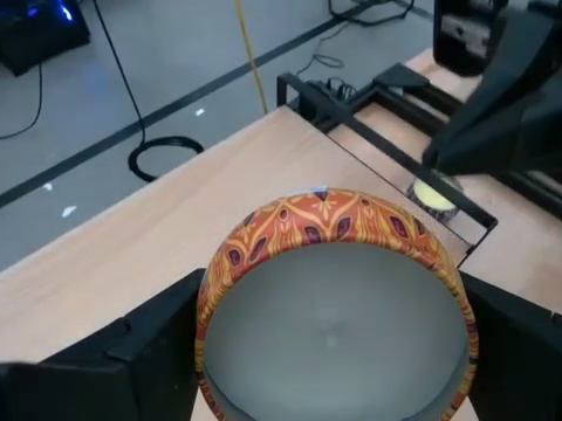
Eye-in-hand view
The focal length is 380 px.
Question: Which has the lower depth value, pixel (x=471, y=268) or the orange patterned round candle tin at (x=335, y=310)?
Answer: the orange patterned round candle tin at (x=335, y=310)

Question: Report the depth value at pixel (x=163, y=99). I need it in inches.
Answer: 75.1 inches

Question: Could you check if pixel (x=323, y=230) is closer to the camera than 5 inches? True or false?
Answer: true

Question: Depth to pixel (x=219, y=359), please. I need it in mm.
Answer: 85 millimeters

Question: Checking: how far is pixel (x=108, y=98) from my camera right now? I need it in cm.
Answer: 191.3 centimeters

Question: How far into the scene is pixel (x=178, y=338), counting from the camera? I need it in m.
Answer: 0.079 meters

